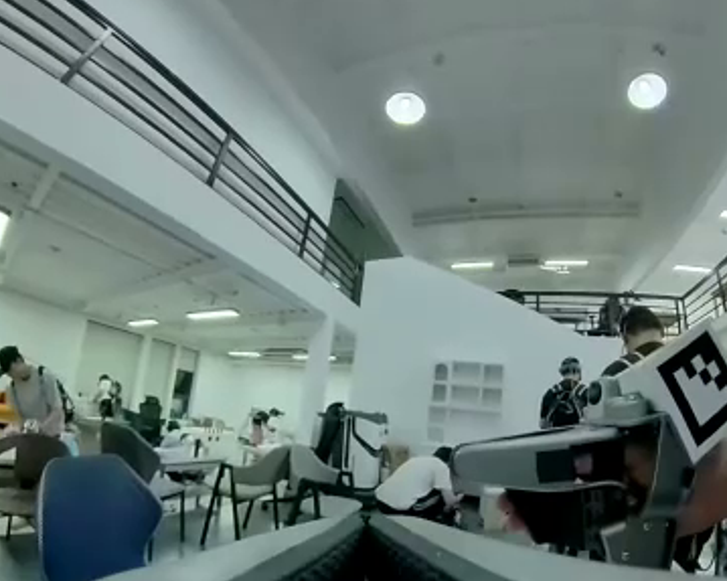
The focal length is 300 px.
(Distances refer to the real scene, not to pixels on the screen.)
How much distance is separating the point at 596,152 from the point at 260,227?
23.114 ft

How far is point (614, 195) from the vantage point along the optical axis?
6601 mm

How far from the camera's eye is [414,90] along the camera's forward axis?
5460 mm

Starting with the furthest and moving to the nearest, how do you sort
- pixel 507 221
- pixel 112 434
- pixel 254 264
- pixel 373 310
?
pixel 507 221
pixel 373 310
pixel 254 264
pixel 112 434

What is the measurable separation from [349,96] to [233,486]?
255.72 inches

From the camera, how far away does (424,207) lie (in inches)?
334.56

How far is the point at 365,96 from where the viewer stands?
5690 millimetres

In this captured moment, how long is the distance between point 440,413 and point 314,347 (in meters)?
2.215

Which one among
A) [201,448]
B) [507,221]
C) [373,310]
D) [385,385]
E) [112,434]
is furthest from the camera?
[507,221]

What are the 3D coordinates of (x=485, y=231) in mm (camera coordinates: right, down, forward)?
(3572, -1832, 8943)

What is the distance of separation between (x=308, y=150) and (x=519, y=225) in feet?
20.551

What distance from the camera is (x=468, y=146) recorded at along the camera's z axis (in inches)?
256.75

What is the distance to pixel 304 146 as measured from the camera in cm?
509.9

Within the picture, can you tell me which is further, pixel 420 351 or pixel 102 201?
pixel 420 351

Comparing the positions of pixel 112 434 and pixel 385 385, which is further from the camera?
pixel 385 385

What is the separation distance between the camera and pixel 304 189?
5005 millimetres

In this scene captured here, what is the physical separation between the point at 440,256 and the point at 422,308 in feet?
18.184

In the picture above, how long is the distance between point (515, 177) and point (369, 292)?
184.47 inches

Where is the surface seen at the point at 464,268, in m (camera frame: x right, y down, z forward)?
(3.305, -0.799, 9.958)

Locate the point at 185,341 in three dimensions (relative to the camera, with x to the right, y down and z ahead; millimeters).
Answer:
(-4418, 1097, 6894)

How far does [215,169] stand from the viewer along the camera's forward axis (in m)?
3.218

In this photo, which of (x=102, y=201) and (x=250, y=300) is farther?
(x=250, y=300)

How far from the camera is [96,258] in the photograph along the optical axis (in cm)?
373.5
